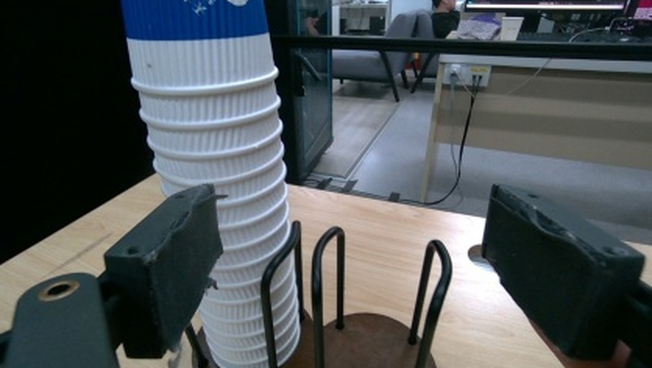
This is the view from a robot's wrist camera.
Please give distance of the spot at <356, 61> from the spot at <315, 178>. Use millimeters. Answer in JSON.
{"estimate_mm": 1717}
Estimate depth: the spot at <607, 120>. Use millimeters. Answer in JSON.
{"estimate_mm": 1235}
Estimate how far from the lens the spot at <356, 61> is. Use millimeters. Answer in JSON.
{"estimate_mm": 3178}
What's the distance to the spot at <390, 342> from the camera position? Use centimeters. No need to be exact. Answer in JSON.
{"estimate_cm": 29}
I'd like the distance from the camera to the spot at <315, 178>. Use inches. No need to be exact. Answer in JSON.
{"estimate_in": 76}
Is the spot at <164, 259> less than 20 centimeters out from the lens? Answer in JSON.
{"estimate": true}
